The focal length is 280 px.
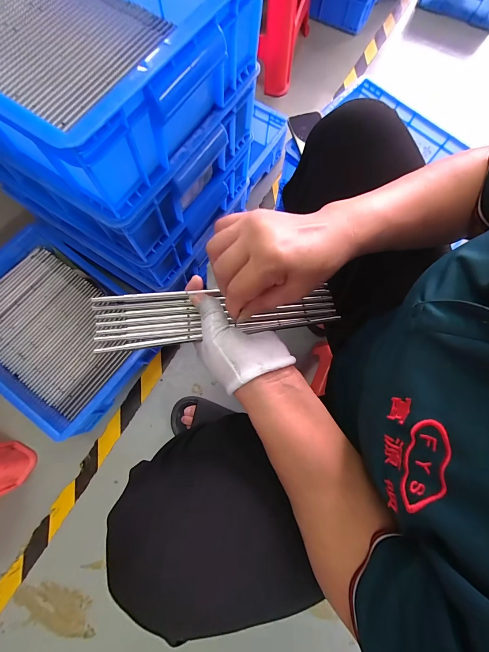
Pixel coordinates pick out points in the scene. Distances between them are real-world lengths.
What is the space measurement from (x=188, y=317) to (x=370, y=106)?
32.6 centimetres

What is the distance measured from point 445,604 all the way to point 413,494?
43 mm

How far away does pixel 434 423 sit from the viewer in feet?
0.521

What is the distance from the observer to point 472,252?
0.209 metres

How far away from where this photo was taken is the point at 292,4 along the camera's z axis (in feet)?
2.670

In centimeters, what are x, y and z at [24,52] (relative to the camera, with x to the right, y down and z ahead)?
(-30.0, -37.2, 38.3)

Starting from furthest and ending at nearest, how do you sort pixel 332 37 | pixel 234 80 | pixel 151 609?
pixel 332 37, pixel 234 80, pixel 151 609

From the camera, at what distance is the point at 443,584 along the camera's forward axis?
128 mm

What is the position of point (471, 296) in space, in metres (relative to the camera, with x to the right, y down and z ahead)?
(0.148, -0.020, 0.184)

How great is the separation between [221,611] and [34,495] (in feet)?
1.920

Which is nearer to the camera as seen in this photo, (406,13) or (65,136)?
(65,136)

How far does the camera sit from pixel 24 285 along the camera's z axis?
646mm

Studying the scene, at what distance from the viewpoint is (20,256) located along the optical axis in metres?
0.643

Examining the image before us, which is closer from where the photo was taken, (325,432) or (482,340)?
(482,340)

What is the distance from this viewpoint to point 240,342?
25.7 centimetres

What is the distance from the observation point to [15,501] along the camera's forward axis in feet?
1.944

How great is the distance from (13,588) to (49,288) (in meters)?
0.616

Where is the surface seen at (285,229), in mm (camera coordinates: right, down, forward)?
(34, -79, 231)

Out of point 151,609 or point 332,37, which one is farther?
point 332,37

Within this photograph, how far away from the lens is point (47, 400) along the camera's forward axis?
59.7 cm

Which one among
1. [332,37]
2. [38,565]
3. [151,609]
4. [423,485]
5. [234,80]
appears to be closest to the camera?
[423,485]

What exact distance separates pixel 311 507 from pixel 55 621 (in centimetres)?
68.1

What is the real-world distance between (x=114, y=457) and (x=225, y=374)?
1.731 ft
